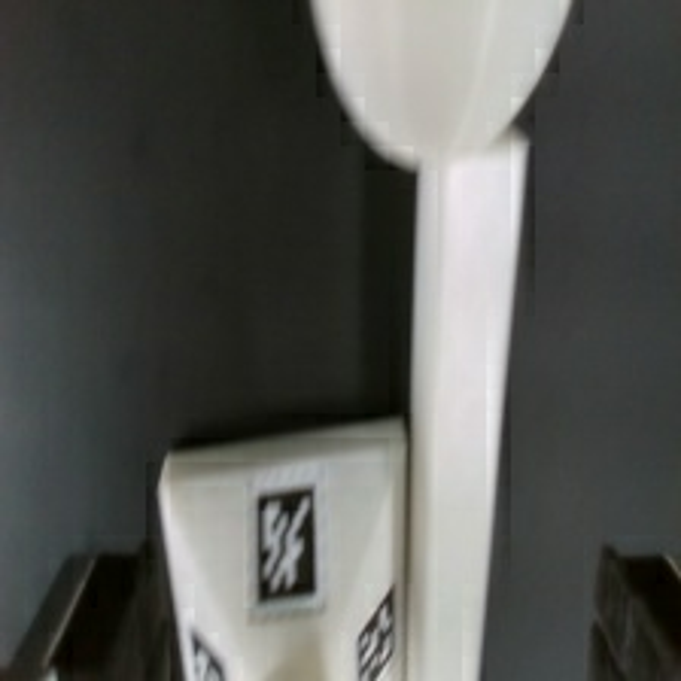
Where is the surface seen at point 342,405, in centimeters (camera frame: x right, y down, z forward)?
(-0.1, 1.4, 17.4)

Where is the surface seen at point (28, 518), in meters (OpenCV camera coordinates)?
(-0.114, 0.037, 0.173)

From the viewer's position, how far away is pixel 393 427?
0.553ft

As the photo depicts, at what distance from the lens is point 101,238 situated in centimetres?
15.0

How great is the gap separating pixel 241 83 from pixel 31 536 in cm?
12.3

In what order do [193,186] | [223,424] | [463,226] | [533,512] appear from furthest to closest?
[533,512] → [223,424] → [193,186] → [463,226]

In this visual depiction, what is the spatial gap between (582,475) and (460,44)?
13.5 centimetres

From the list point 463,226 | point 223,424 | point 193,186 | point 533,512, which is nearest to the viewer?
point 463,226

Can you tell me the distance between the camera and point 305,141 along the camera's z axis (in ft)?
0.485

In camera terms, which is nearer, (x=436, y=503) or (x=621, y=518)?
(x=436, y=503)

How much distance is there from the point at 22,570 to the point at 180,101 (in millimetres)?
119

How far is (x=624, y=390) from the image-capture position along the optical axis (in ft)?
0.603

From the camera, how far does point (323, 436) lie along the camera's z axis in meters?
0.168

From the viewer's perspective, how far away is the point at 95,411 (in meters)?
0.165

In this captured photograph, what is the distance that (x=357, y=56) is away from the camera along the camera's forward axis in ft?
0.345

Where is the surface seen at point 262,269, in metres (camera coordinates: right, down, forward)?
(-0.027, -0.012, 0.157)

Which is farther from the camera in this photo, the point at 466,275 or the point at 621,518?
the point at 621,518

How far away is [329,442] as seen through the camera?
6.52 inches

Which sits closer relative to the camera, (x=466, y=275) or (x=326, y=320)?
(x=466, y=275)

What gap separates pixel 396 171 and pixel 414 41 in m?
0.054

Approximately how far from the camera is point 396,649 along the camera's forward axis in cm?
17.9

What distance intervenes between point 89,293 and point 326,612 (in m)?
0.097

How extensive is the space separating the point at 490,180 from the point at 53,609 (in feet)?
0.350
